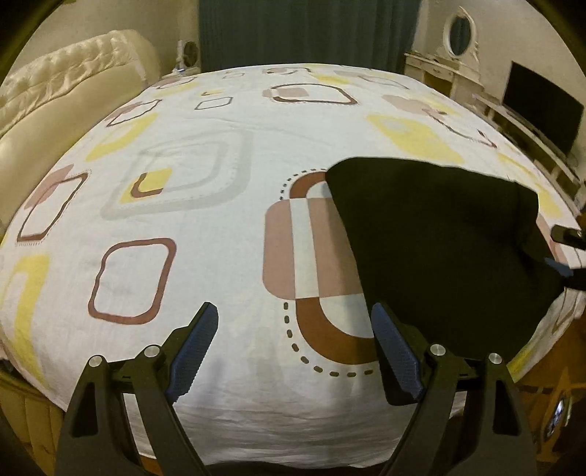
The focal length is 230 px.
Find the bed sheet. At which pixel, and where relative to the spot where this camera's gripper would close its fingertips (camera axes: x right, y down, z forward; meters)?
(182, 182), offset (-0.151, -0.119, 0.139)

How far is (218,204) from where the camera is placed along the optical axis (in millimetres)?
239

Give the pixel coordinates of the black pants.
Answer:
(439, 249)

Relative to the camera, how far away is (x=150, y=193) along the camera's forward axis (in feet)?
0.852

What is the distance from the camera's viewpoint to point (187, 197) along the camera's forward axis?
0.814 ft

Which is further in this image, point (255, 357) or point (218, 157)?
point (218, 157)

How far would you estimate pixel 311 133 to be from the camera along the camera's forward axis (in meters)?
0.353

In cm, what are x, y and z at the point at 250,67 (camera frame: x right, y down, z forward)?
(-27.5, -110.0, 104.8)

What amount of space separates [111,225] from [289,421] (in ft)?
0.976

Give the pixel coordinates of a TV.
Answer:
[541, 106]

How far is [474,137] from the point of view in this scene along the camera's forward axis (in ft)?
1.458

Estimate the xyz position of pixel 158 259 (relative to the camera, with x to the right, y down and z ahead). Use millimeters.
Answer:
(-133, 14, 191)

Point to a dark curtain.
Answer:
(307, 33)

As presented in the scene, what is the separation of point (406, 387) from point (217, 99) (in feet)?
2.376

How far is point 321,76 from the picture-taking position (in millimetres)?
757

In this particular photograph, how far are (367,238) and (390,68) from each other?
3213mm

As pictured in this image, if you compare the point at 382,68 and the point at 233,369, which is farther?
the point at 382,68

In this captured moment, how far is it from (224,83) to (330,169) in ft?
2.641

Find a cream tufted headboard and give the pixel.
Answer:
(73, 91)

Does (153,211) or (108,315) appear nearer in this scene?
(108,315)

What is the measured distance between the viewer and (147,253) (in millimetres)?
195

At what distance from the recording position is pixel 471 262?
5.70 inches
